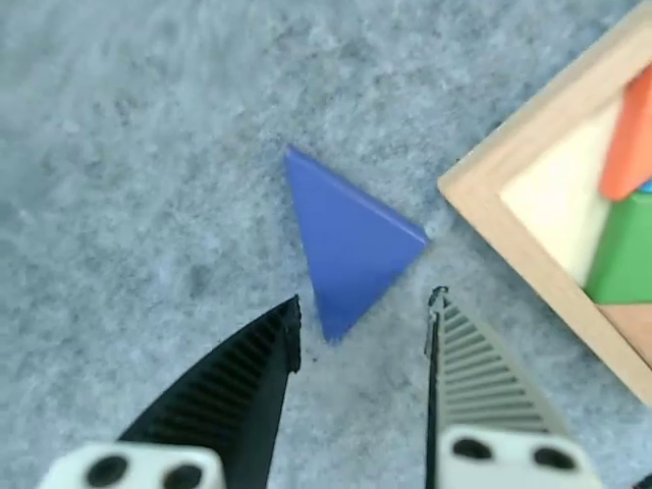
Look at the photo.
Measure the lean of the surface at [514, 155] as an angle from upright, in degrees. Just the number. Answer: 85
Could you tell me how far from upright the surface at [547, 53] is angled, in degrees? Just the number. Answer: 90
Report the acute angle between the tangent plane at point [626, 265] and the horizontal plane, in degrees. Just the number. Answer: 6
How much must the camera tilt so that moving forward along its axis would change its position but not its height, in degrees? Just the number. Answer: 61
